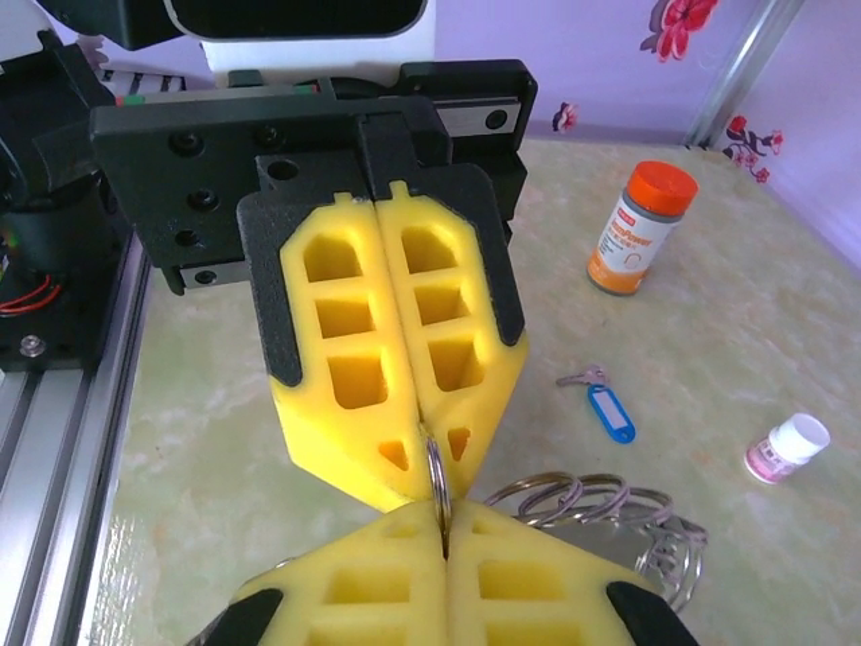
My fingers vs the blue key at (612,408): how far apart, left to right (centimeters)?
12.8 cm to the right or so.
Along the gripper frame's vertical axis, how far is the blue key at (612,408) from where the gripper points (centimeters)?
Go 14.3 cm down.
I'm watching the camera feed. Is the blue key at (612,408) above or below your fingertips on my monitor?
The blue key at (612,408) appears above the fingertips in the 2D image.
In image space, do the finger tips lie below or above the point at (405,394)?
The finger tips appear below the point at (405,394) in the image.
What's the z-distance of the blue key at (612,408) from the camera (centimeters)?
It's roughly 37.9 cm from the lens.
